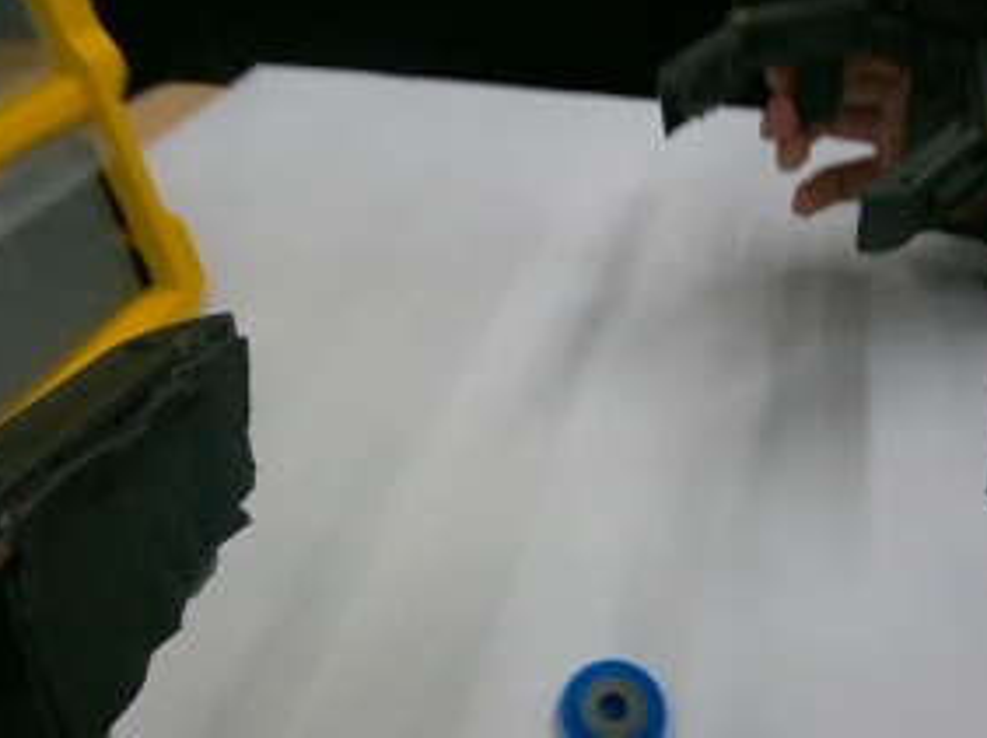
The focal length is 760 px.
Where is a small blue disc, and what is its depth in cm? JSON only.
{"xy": [614, 708], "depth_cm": 21.3}
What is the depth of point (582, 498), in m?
0.27
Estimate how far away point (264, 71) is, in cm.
56.9
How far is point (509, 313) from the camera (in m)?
0.35
